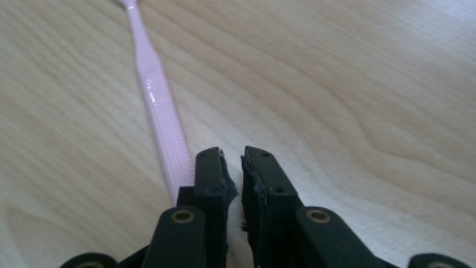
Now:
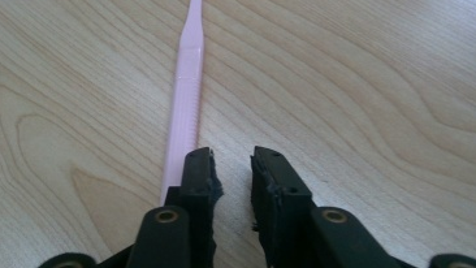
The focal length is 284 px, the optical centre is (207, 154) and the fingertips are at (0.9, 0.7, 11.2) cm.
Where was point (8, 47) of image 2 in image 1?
out of view
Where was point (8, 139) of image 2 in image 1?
out of view
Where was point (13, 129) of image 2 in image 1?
out of view
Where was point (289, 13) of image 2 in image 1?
[233, 39]
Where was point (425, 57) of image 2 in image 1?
[365, 82]
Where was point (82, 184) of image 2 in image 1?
[18, 224]
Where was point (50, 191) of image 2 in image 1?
out of view
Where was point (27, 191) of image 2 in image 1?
out of view
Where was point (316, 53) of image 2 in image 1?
[258, 80]
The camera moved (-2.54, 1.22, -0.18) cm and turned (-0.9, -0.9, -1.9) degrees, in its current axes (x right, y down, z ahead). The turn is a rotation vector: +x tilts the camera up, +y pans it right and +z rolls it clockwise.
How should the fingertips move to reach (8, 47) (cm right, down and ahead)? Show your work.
Match in image 1: out of view, so can't triangulate
Depth by eye: about 15.5 cm
Right of the camera: about -11.0 cm
Down from the camera: about -5.9 cm
Offset = (right, down, depth) - fingertips = (-11.0, -5.9, 15.5) - (0.9, 0.7, 11.2) = (-11.9, -6.6, 4.3) cm
Would the fingertips close on that exact spot? no
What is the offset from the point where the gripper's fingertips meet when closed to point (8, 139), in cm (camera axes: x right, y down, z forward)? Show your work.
Match in image 1: out of view, so can't triangulate
Depth by eye: about 13.5 cm
Right of the camera = (x - centre x) * depth / focal length = (8 - 207) * 13.5 / 284 = -9.5 cm
Down from the camera = (y - centre y) * depth / focal length = (139 - 154) * 13.5 / 284 = -0.7 cm
Offset = (right, down, depth) - fingertips = (-9.5, -0.7, 13.5) - (0.9, 0.7, 11.2) = (-10.4, -1.4, 2.3) cm
Would the fingertips close on that exact spot? no
